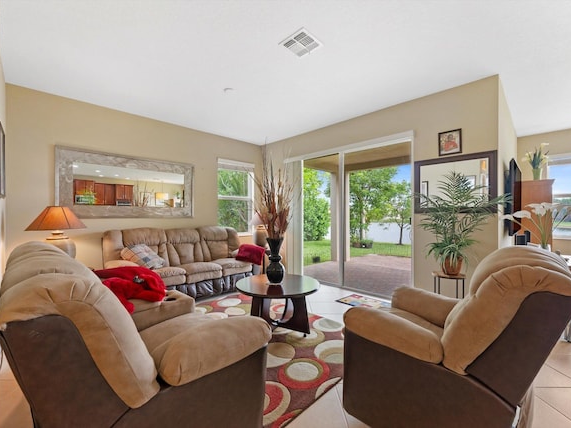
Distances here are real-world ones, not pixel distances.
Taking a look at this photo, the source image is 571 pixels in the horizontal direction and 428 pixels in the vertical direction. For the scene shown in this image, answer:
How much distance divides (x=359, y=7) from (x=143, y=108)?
3.03m

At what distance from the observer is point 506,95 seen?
335 centimetres

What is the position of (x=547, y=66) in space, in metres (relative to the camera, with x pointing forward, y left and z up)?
(2.70, -2.55, 1.44)

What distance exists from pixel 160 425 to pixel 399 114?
3.89 metres

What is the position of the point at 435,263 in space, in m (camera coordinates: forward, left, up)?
(3.33, -1.82, -0.60)

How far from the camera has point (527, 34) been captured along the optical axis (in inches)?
86.8

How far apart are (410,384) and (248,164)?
15.5ft

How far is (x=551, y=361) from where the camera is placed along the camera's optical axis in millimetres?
2223

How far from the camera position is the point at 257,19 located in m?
1.99

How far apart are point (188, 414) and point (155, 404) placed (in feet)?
0.54

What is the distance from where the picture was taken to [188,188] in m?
4.48

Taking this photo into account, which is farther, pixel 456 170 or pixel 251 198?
pixel 251 198

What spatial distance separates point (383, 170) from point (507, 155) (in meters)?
1.44

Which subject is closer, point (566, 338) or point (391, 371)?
point (391, 371)

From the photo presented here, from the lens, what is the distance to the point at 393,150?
12.6ft

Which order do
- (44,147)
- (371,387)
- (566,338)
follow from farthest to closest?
(44,147) > (566,338) > (371,387)

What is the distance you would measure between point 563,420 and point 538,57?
2873mm

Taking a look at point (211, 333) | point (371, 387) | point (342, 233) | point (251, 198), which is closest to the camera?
point (211, 333)

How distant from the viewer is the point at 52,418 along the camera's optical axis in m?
0.80

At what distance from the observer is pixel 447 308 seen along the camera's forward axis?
180 centimetres

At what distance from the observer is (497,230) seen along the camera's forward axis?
2.93 metres

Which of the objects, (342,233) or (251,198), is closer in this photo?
(342,233)

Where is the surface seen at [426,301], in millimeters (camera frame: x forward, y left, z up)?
(1892, -973, -606)
